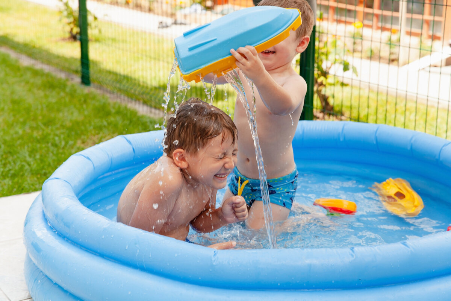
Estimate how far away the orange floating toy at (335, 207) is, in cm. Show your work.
Opposite edges: (313, 203), (356, 208)
Physical size ≈ 29.4 cm
Size in pixels = √((356 - 313)² + (208 - 203)²) = 43 px
Focal length ≈ 510 px
Distance = focal length · physical size / size in pixels = 510 · 29.4 / 43 = 348.7 cm
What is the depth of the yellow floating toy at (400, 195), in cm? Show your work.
Opposite edges: (386, 179), (415, 216)
Physical size ≈ 32.8 cm
Size in pixels = √((415 - 386)² + (216 - 179)²) = 47 px
Distance = focal length · physical size / size in pixels = 510 · 32.8 / 47 = 355.9 cm
